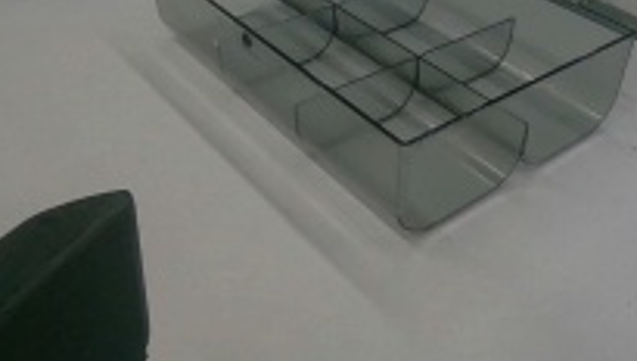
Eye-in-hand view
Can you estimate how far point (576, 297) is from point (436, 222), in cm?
5.5 cm
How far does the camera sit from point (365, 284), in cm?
22.0 cm
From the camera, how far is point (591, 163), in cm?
26.3 cm
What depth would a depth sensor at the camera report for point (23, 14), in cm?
37.0 cm
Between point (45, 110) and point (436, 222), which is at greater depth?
point (45, 110)
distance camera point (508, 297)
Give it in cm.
21.3 cm
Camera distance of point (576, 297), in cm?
21.2 cm
